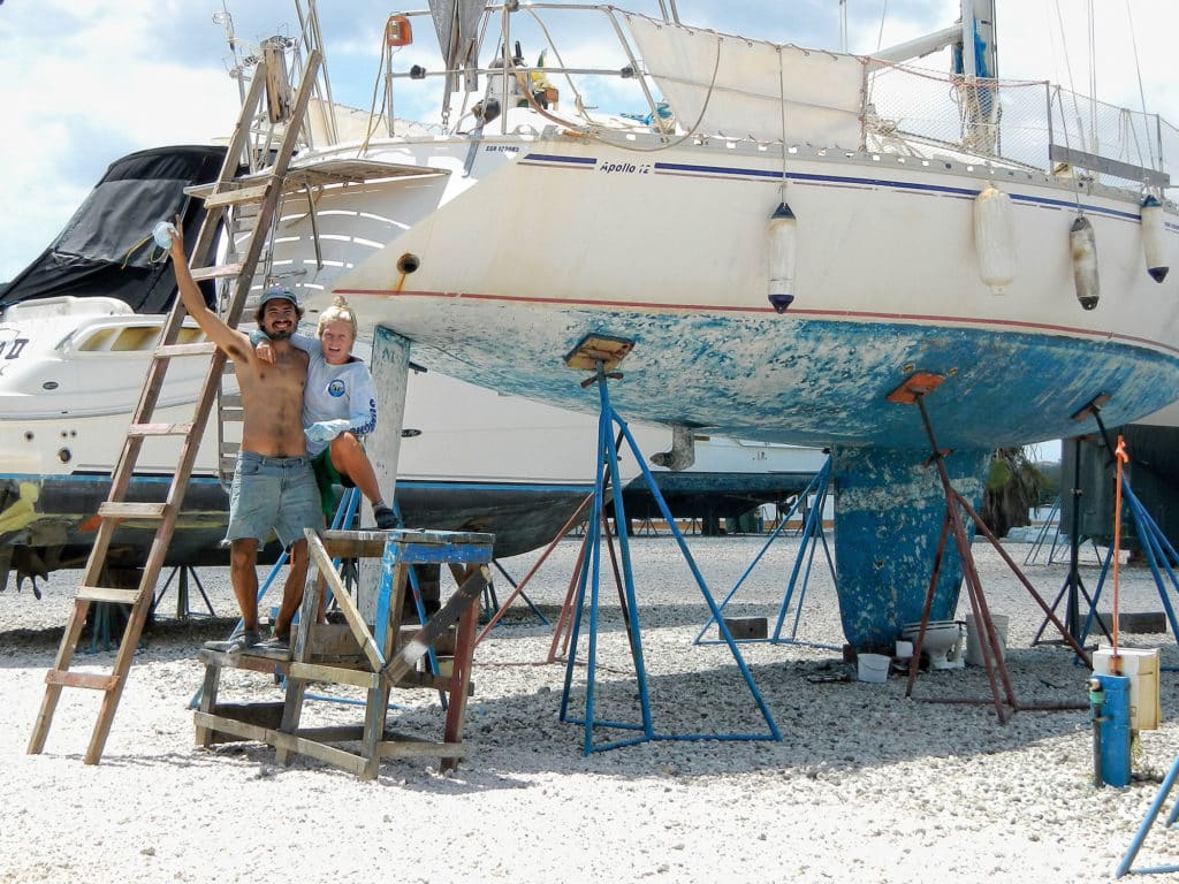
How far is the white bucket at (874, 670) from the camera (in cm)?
833.6
